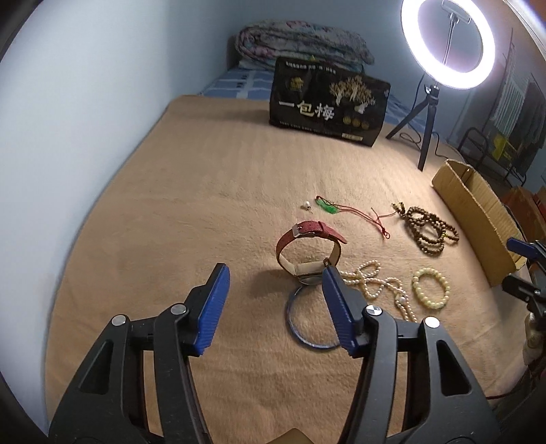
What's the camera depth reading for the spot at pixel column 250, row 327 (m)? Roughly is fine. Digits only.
0.16

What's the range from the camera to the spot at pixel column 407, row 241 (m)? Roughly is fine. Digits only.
0.24

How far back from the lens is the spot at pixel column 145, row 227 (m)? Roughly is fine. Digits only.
0.21

